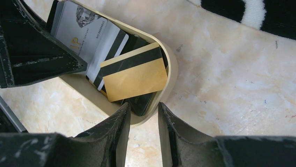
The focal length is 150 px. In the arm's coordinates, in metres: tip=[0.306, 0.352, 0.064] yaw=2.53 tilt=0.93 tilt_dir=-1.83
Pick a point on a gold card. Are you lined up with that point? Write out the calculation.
Gold card: pixel (136, 77)
Going straight down, the gripper lands at: (159, 99)
Offset right in the image ≈ -0.021 m
Offset up in the image ≈ 0.029 m
Image right, in the arm's axes = (cos(yaw), sin(yaw)) = (cos(2.53), sin(2.53)) = (-0.819, 0.574)
Image up, in the arm's axes = (-sin(yaw), cos(yaw)) = (-0.574, -0.819)
Move = offset right × image right + offset up × image up = -0.021 × (-0.819, 0.574) + 0.029 × (-0.574, -0.819) = (0.001, -0.036) m
Target = tip + move = (0.306, 0.352) + (0.001, -0.036) = (0.307, 0.316) m
Length of the move = √(0.001² + (-0.036)²) = 0.036 m
Lined up (within 0.02 m)? 0.036 ≥ 0.02, so no
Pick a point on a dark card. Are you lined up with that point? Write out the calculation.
Dark card: pixel (139, 102)
Going straight down, the gripper lands at: (159, 99)
Offset right in the image ≈ -0.020 m
Offset up in the image ≈ -0.002 m
Image right, in the arm's axes = (cos(yaw), sin(yaw)) = (cos(2.53), sin(2.53)) = (-0.819, 0.574)
Image up, in the arm's axes = (-sin(yaw), cos(yaw)) = (-0.574, -0.819)
Move = offset right × image right + offset up × image up = -0.020 × (-0.819, 0.574) + (-0.002) × (-0.574, -0.819) = (0.018, -0.010) m
Target = tip + move = (0.306, 0.352) + (0.018, -0.010) = (0.324, 0.342) m
Length of the move = √(0.018² + (-0.010)²) = 0.021 m
Lined up (within 0.02 m)? 0.021 ≥ 0.02, so no
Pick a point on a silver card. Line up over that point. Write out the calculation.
Silver card: pixel (84, 34)
Going straight down, the gripper lands at: (159, 99)
Offset right in the image ≈ -0.094 m
Offset up in the image ≈ 0.085 m
Image right, in the arm's axes = (cos(yaw), sin(yaw)) = (cos(2.53), sin(2.53)) = (-0.819, 0.574)
Image up, in the arm's axes = (-sin(yaw), cos(yaw)) = (-0.574, -0.819)
Move = offset right × image right + offset up × image up = -0.094 × (-0.819, 0.574) + 0.085 × (-0.574, -0.819) = (0.028, -0.124) m
Target = tip + move = (0.306, 0.352) + (0.028, -0.124) = (0.334, 0.228) m
Length of the move = √(0.028² + (-0.124)²) = 0.127 m
Lined up before the move (within 0.02 m)? 0.127 ≥ 0.02, so no
